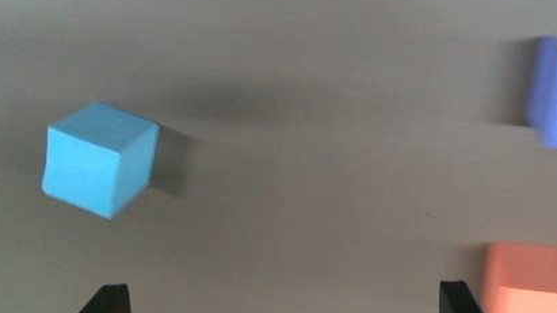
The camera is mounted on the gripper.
### Which of the blue block at (102,147) or the orange block at (541,296) does not have the other one to its left, from the camera's view?
The blue block

### A sideways reach starts at the orange block at (541,296) and ends at the blue block at (102,147). Which image direction is that, left or right?
Left

